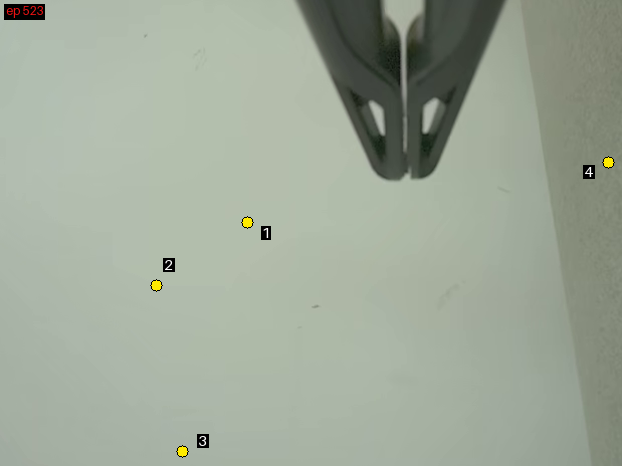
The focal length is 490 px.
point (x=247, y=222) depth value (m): 0.656
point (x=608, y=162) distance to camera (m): 0.249
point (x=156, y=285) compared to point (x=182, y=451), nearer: point (x=182, y=451)
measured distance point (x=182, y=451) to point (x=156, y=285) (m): 0.190
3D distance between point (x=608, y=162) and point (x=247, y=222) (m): 0.473
